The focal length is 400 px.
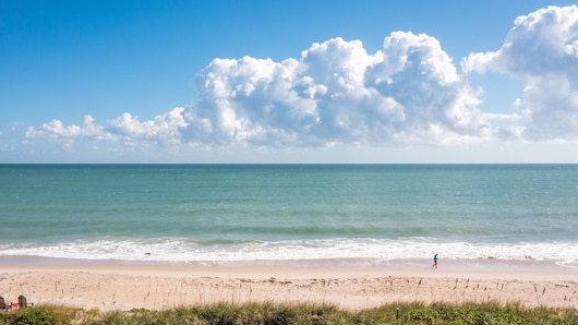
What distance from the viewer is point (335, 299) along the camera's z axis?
16118 millimetres

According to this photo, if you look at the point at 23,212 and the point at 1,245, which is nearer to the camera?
the point at 1,245

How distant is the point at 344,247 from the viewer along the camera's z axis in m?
27.4

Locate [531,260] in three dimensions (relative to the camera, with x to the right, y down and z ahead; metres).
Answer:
(14.77, 6.00, 24.82)

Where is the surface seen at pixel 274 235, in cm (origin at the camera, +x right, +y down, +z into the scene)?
(-119, 574, 3112)

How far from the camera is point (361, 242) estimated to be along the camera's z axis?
28826 mm

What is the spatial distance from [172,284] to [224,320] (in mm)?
8926

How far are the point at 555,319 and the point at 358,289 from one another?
8443 millimetres

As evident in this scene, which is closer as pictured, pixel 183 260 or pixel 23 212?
pixel 183 260

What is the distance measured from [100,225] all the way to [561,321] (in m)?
33.4

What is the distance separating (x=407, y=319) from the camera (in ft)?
31.7

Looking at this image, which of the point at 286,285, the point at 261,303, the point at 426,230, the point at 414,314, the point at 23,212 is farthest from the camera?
the point at 23,212

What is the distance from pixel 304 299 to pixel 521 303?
8.30m

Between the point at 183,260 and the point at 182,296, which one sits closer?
the point at 182,296

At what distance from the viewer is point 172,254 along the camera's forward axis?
25152mm

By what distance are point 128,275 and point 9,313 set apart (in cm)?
951

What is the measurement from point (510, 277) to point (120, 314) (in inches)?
748

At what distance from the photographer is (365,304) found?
1493 cm

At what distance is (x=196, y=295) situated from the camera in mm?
16499

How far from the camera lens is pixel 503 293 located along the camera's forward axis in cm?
1743

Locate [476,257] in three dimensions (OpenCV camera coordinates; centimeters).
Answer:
(1159, 598, 2515)

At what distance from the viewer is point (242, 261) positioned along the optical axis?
23.8 m

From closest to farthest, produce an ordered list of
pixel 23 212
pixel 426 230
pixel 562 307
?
pixel 562 307 < pixel 426 230 < pixel 23 212
